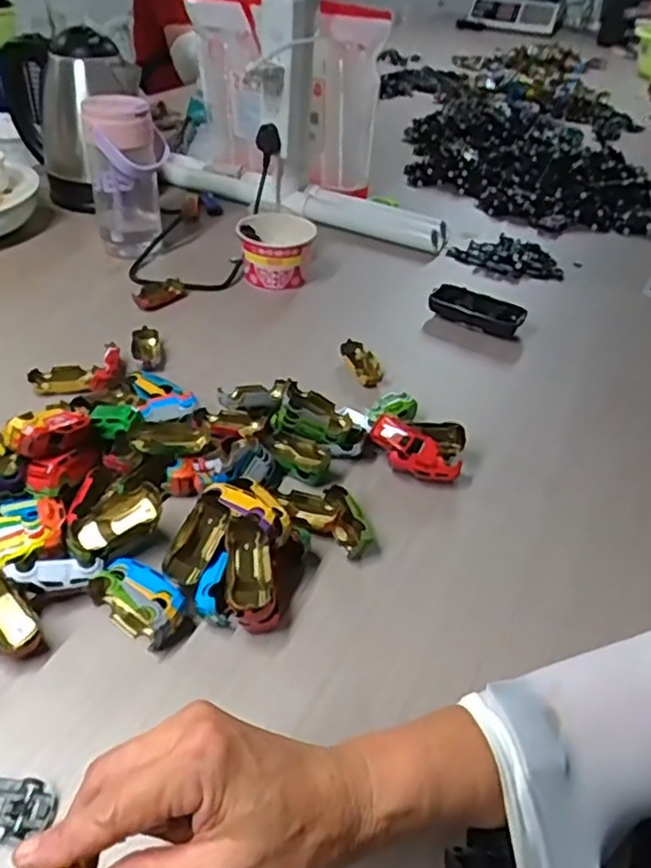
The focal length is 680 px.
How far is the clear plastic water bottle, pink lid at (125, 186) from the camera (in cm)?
84.0
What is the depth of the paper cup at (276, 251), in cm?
83.0
